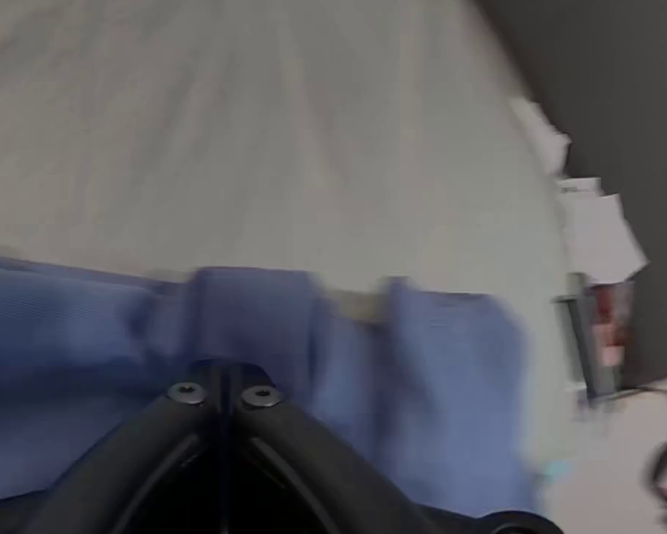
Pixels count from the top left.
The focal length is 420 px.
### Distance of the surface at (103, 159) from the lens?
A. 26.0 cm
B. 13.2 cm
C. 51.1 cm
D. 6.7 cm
B

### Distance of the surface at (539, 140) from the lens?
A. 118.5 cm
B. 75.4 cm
B

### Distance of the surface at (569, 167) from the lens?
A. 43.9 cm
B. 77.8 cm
B

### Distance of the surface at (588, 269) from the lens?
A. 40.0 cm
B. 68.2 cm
B

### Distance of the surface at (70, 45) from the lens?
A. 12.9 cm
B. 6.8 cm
A

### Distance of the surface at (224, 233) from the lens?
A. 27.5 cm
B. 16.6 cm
B

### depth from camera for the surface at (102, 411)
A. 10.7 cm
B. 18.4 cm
A

